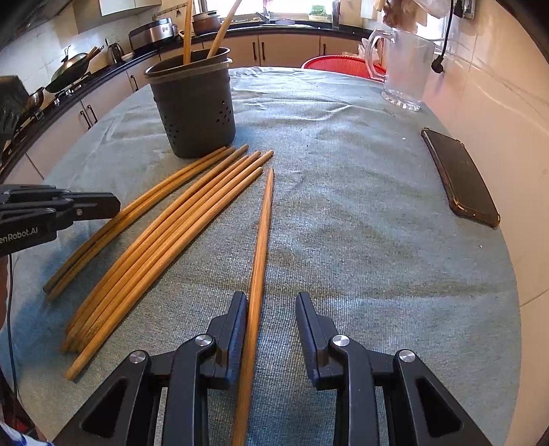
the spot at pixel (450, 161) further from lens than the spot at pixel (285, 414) Yes.
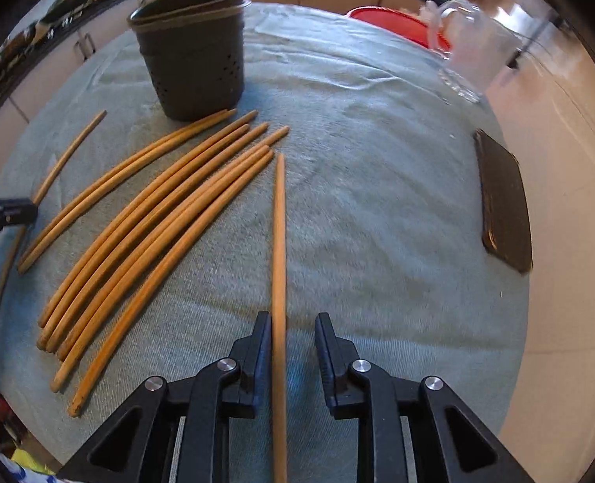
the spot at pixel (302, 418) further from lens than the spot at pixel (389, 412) Yes.
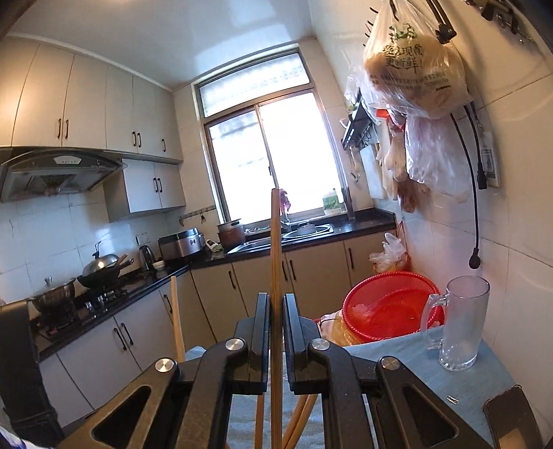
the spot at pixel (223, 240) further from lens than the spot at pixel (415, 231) Yes.
